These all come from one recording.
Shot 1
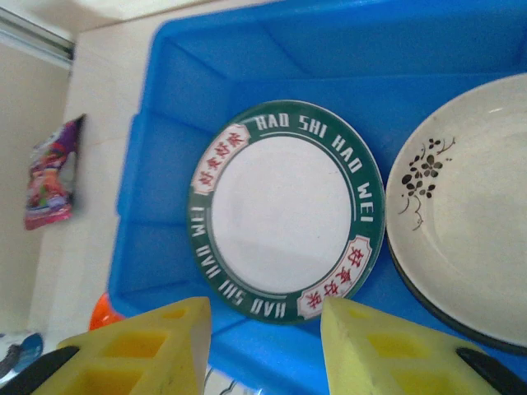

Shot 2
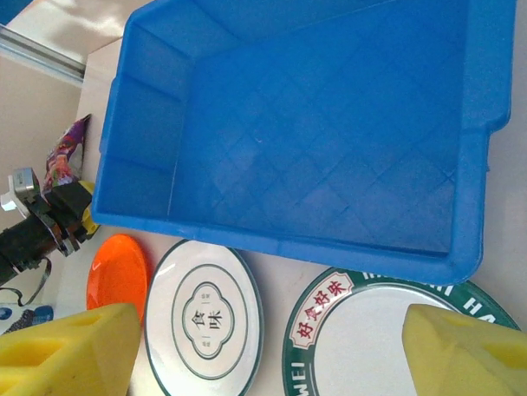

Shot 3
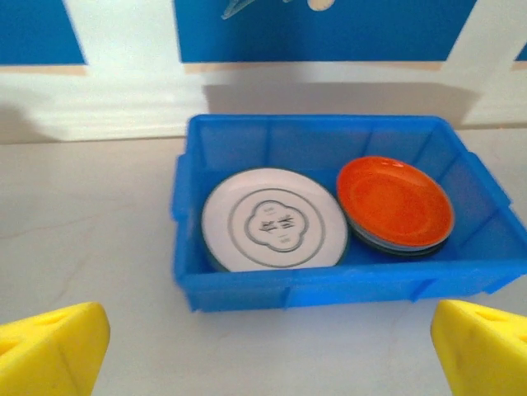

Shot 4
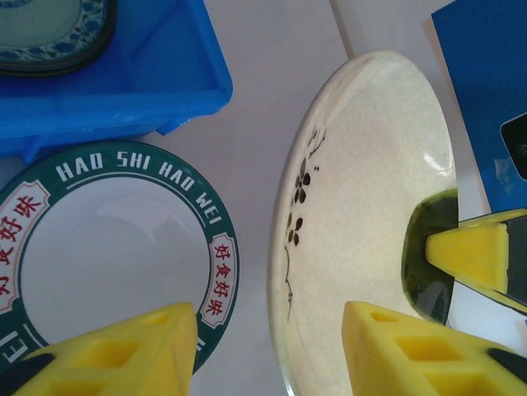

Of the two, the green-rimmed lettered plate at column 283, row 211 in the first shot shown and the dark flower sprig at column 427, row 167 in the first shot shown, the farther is the green-rimmed lettered plate.
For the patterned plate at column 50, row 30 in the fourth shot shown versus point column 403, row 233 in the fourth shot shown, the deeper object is the patterned plate at column 50, row 30 in the fourth shot shown.
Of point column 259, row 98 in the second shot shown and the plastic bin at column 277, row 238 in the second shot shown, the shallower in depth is the plastic bin at column 277, row 238 in the second shot shown.
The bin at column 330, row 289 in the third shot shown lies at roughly 31 centimetres from the camera.
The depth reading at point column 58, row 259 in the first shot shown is 50 centimetres.
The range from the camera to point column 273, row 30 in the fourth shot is 42 centimetres.
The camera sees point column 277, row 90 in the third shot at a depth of 51 centimetres.
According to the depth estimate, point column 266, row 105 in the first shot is 27 centimetres from the camera.
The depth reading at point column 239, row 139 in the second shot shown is 38 centimetres.
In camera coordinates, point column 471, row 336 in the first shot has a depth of 19 centimetres.
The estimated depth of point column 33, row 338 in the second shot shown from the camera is 7 centimetres.
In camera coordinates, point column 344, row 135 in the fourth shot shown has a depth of 12 centimetres.
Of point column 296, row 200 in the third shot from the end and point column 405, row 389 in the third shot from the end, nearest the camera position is point column 405, row 389 in the third shot from the end.
